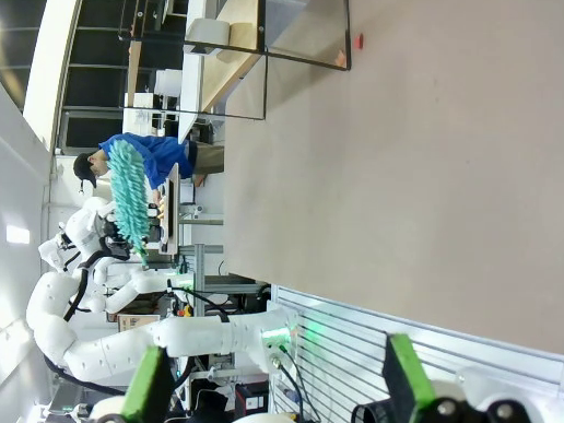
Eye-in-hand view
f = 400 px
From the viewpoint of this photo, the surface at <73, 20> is 4.84 m away.
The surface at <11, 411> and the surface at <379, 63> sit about 4.51 m from each other.
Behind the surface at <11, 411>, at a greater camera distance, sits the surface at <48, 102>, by 1.87 m.
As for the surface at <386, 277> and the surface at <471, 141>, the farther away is the surface at <386, 277>.
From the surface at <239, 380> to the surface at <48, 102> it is 4.83 m.
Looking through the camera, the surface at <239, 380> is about 2.47 m away.
